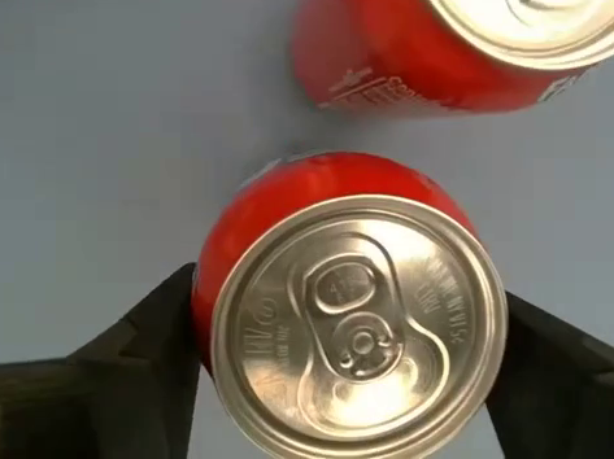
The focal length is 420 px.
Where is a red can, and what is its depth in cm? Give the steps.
Location: (351, 310)
Endpoints: (192, 306), (505, 306)
Size in pixels = 505 − 192 = 313 px
Actual size ≈ 5.8 cm
Depth = focal length × actual size / size in pixels = 420 × 5.8 / 313 = 7.8 cm
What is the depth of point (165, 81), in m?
0.159
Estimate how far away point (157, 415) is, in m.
0.062
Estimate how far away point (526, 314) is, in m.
0.087
